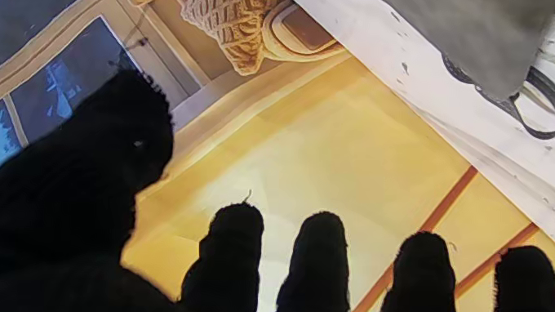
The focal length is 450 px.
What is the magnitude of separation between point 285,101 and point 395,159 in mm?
168

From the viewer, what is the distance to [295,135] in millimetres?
596

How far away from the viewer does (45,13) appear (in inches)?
31.17

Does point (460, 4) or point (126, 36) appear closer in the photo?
point (460, 4)

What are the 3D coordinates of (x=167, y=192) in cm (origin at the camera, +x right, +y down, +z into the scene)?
(-14.8, 4.8, 60.5)

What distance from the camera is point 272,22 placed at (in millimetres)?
685

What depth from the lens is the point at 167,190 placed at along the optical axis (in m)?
0.61

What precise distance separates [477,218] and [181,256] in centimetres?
36.2

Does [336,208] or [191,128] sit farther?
[191,128]

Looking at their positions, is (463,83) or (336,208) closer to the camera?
(463,83)

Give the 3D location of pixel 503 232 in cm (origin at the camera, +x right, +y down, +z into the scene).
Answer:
(26.2, 8.8, 52.1)

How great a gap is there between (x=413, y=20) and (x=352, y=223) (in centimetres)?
28.6

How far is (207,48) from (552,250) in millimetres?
525

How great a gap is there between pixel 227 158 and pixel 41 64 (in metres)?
0.40

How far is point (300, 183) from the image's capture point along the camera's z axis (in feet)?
1.87

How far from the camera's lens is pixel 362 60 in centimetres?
60.3

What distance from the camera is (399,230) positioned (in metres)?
0.54

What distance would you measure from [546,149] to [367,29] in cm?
22.5

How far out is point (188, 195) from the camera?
23.43 inches

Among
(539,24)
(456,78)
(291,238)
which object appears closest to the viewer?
(539,24)

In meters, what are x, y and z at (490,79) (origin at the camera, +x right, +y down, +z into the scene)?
(0.141, -0.051, 0.294)

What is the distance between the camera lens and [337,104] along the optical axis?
607 millimetres

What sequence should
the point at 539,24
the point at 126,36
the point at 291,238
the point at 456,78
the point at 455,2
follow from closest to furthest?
1. the point at 539,24
2. the point at 455,2
3. the point at 456,78
4. the point at 291,238
5. the point at 126,36
